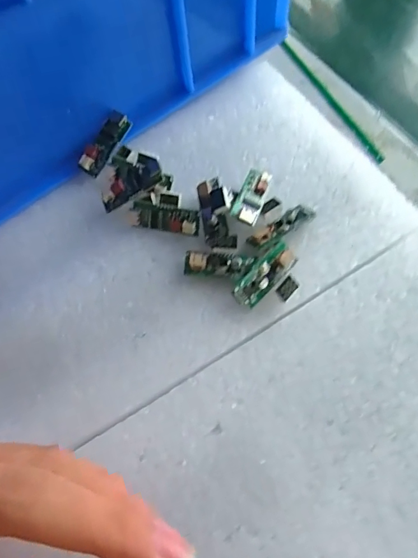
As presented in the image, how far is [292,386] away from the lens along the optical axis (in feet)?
0.655

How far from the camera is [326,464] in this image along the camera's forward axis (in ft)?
0.614

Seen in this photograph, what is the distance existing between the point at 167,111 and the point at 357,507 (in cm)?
23.5

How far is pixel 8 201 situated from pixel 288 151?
0.165 metres

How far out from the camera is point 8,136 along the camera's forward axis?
0.230m

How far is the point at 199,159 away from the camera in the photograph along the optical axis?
0.838ft

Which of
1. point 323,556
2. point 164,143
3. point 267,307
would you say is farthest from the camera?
point 164,143

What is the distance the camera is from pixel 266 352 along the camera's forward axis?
206 mm

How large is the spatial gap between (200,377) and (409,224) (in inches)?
5.38

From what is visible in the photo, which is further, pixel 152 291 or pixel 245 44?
pixel 245 44

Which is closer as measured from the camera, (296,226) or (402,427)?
(402,427)

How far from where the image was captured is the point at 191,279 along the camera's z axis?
0.725ft

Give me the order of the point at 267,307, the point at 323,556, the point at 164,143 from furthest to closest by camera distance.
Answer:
the point at 164,143, the point at 267,307, the point at 323,556

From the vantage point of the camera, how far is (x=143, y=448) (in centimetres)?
19.2

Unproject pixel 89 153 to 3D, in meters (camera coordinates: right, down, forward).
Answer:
(-0.068, -0.072, 0.244)

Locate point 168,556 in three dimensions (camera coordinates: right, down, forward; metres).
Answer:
(-0.011, 0.079, 0.127)

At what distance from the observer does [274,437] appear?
19.2 cm

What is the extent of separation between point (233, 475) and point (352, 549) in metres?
0.054

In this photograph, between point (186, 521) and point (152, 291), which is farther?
point (152, 291)

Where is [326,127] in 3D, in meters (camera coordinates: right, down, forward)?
(0.073, -0.094, 0.262)

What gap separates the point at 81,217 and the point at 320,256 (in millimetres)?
134

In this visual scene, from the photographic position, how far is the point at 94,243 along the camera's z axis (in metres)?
0.236

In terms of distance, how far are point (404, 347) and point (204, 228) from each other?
0.114 m
